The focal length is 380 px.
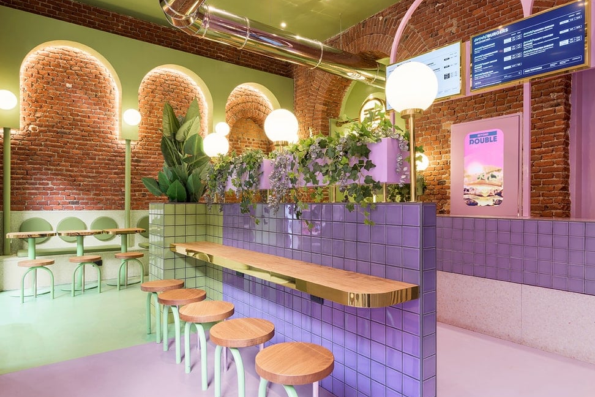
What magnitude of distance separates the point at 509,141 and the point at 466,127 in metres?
0.62

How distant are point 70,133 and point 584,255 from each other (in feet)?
21.0

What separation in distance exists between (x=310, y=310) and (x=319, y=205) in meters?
0.70

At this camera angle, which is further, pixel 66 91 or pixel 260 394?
pixel 66 91

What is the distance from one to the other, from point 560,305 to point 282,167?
233 centimetres

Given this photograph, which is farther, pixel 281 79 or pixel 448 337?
pixel 281 79

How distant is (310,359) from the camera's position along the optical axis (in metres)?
1.75

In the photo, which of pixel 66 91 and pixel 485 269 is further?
pixel 66 91

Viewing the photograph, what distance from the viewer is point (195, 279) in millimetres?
3618

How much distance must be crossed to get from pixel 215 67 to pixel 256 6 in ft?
4.88

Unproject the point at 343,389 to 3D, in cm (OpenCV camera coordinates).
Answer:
(27, 111, 218)

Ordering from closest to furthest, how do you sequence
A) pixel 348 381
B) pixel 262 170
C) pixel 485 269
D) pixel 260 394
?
pixel 260 394
pixel 348 381
pixel 262 170
pixel 485 269

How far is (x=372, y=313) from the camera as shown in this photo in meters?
1.99

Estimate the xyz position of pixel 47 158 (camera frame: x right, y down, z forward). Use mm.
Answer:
(-3669, -580, 5495)

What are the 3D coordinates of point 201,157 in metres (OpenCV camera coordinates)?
(-0.96, -0.41, 3.77)

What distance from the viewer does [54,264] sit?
5179 millimetres

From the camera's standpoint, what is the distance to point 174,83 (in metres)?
6.66

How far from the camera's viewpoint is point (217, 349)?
2220mm

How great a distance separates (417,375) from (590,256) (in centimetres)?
182

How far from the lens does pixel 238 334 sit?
6.59 ft

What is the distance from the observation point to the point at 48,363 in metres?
2.73

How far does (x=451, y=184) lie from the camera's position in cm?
532

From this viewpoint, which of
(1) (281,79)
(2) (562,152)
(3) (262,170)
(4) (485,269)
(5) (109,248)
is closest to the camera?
(3) (262,170)
